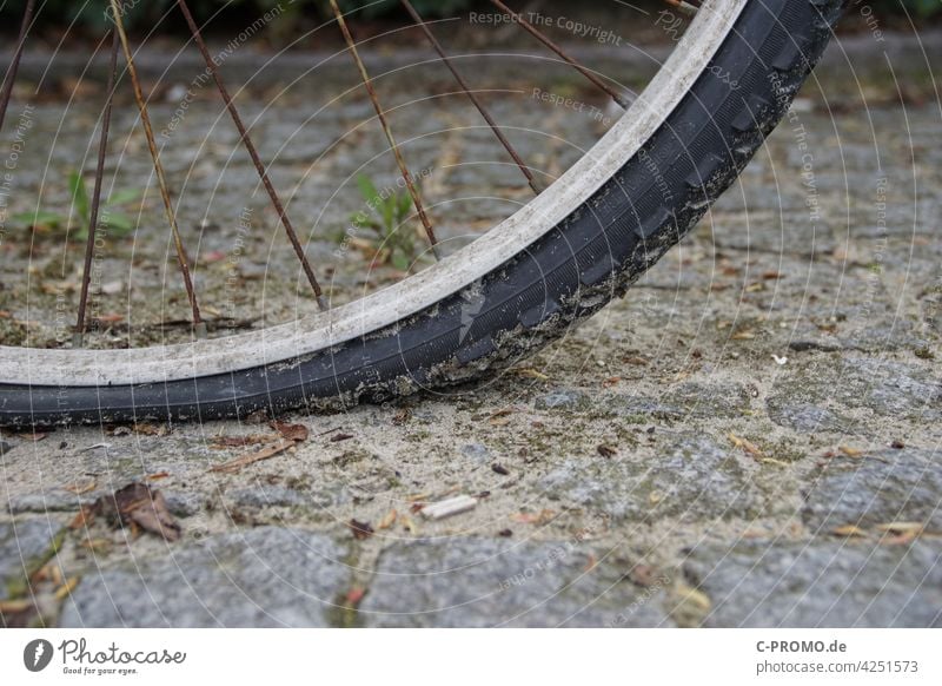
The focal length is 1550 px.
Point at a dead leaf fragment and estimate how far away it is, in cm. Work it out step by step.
Location: (253, 456)
Edge pixels: (210, 470), (293, 442)
Span in pixels = sqrt((293 - 210)^2 + (470 - 442)^2) = 88 px
Actual span ≈ 2.9 cm
Distance from the camera = focal length * actual span / span in pixels = 1550 * 2.9 / 88 = 51.1 cm
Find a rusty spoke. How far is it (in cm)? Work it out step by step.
Location: (98, 191)
Edge pixels: (77, 347), (117, 33)
Span in pixels = sqrt((117 - 77)^2 + (347 - 33)^2) = 317 px
Actual span ≈ 11.2 cm
Distance from the camera = focal length * actual span / span in pixels = 1550 * 11.2 / 317 = 54.8 cm
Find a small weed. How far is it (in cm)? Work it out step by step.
Location: (84, 212)
Edge pixels: (11, 218), (139, 197)
Span in pixels = sqrt((139 - 11)^2 + (218 - 197)^2) = 130 px
Actual span ≈ 6.4 cm
Distance from the camera = focal length * actual span / span in pixels = 1550 * 6.4 / 130 = 76.3 cm
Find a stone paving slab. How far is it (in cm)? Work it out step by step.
Location: (505, 587)
Edge pixels: (371, 582), (661, 592)
Span in pixels = sqrt((661 - 371)^2 + (592 - 582)^2) = 290 px
Actual span ≈ 8.4 cm
Distance from the camera = focal length * actual span / span in pixels = 1550 * 8.4 / 290 = 44.9 cm
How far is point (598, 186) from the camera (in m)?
0.519
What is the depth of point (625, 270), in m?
0.522
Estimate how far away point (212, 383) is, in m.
0.534
